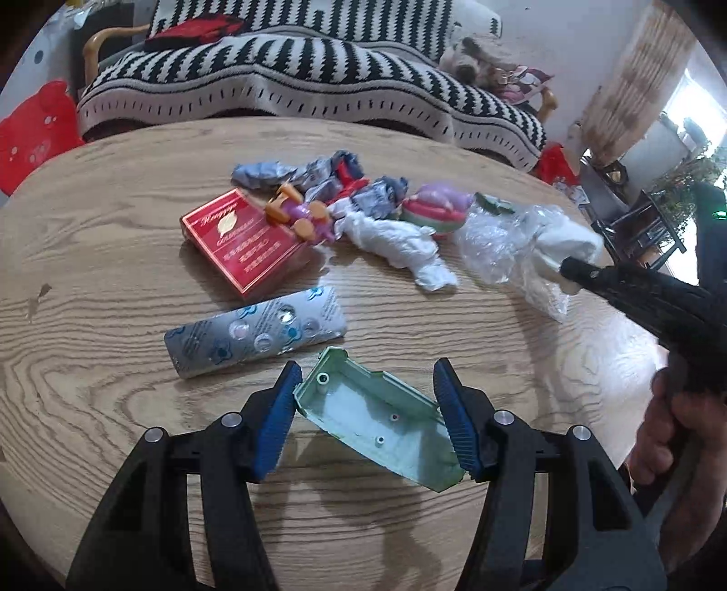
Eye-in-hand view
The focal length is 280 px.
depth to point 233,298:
7 inches
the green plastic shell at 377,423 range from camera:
4 inches
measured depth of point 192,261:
7 inches
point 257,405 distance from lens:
3 inches
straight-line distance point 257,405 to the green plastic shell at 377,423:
2 inches
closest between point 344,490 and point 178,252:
Point 344,490
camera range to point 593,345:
10 inches
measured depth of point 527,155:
33 inches
